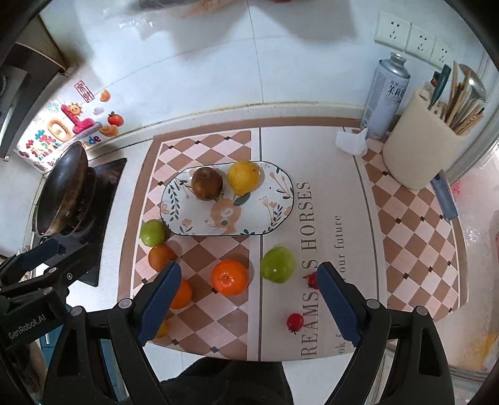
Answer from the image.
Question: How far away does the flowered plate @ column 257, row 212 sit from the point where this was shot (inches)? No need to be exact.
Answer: Approx. 15 inches

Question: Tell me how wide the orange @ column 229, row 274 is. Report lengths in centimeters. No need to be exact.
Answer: Approx. 6 centimeters

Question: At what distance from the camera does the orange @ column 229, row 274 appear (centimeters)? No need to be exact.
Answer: Approx. 30 centimeters

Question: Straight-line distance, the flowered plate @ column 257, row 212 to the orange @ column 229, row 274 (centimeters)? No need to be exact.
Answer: Approx. 13 centimeters

